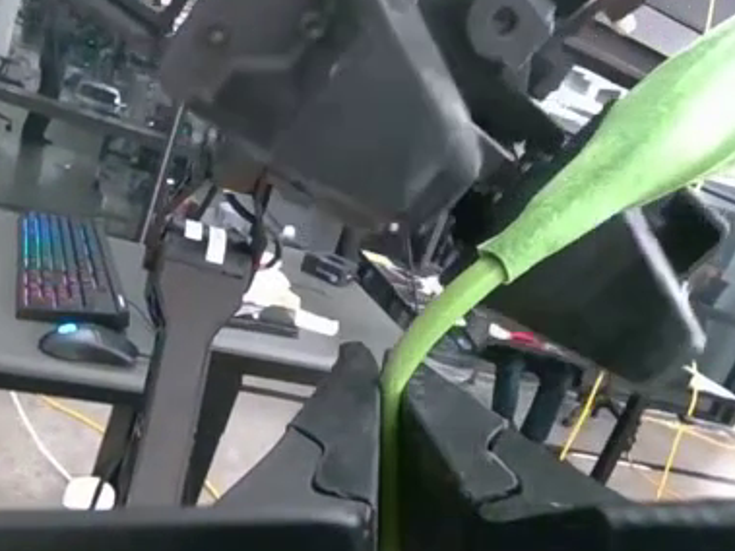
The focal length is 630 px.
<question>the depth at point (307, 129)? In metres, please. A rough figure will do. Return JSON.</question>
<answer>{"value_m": 0.1}</answer>
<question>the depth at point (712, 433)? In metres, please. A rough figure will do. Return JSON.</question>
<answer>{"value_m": 4.7}</answer>
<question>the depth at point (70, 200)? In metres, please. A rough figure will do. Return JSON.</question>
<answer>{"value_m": 3.3}</answer>
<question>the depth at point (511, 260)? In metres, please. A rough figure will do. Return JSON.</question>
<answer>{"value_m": 0.1}</answer>
